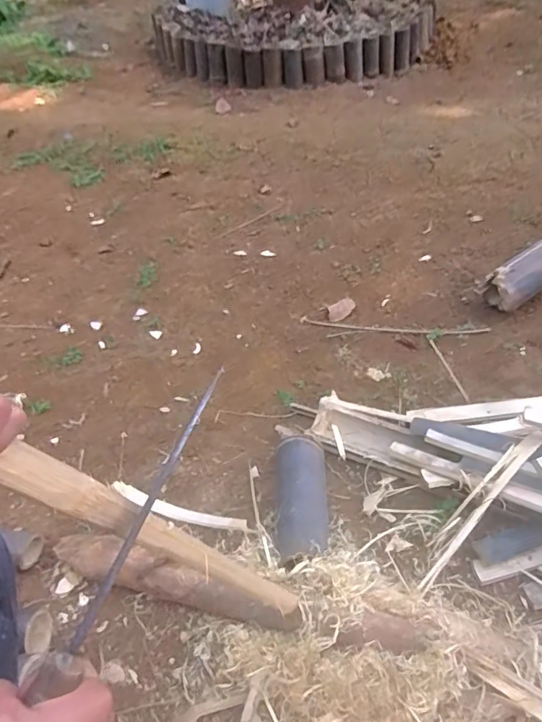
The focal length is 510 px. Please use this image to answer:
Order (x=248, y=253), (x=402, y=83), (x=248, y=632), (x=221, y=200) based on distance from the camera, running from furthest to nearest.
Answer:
1. (x=402, y=83)
2. (x=221, y=200)
3. (x=248, y=253)
4. (x=248, y=632)

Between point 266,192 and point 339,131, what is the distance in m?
0.591

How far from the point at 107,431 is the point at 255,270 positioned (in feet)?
2.111

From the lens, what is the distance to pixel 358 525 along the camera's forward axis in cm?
82.9

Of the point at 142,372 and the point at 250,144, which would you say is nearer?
the point at 142,372

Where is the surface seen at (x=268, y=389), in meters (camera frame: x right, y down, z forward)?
(-0.002, 0.066, 1.109)

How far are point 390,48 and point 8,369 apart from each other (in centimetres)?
224.0

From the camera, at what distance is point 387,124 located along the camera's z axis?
7.153 ft

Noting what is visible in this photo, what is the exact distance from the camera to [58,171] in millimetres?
1954

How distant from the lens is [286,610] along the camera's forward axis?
646mm

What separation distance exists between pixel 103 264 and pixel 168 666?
3.738ft

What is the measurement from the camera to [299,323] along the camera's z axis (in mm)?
1268

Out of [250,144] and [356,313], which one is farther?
[250,144]

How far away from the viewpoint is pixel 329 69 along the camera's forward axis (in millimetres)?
2471

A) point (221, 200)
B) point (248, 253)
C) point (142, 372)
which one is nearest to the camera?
point (142, 372)

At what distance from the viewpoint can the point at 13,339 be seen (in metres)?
1.278

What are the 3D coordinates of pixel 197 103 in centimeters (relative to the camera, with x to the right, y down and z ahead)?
(-32.1, -115.3, 254.3)

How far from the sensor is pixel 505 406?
38.85 inches

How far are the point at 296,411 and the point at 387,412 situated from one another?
0.187m

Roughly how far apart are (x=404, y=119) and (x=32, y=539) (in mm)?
2145

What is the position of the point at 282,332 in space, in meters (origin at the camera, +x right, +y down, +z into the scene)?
(0.032, -0.062, 1.249)

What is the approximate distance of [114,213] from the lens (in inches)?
67.54

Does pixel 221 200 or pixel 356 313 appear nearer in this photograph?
pixel 356 313
